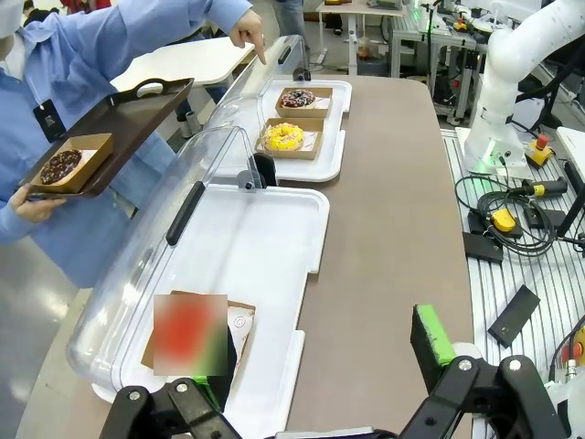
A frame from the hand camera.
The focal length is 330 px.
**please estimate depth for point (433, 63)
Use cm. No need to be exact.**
about 204 cm

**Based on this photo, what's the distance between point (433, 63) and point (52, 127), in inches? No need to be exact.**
about 93 in

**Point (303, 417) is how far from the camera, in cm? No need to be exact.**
about 38 cm

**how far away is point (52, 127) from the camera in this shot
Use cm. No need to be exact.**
about 49 cm

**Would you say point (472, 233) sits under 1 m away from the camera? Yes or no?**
yes

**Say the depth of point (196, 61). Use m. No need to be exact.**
about 1.32 m

